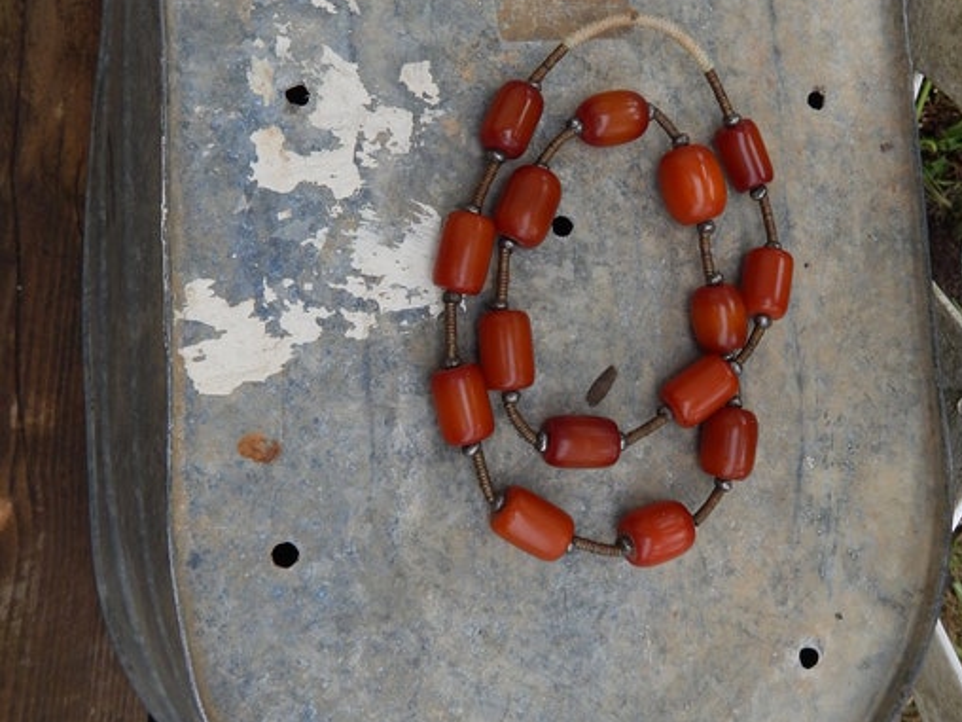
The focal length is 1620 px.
What is the distance between the necklace located at (512, 326) and the orange bead located at (464, 252), measured point to point?
[A] 0.022 m
[B] 0.034 m
B
Estimate, in the real 3D scene, the distance from the cylindrical bead located at (533, 523) to the spot at (258, 533).
[A] 0.218 m
[B] 0.457 m
[C] 0.104 m
[D] 0.050 m
C
distance from camera to the necklace located at (512, 326)?
[A] 0.291 m
[B] 0.619 m
[C] 0.424 m
[D] 0.902 m
B
How far off is the cylindrical bead located at (533, 523) from whoever took this picture?
[A] 0.412 m
[B] 0.620 m
B
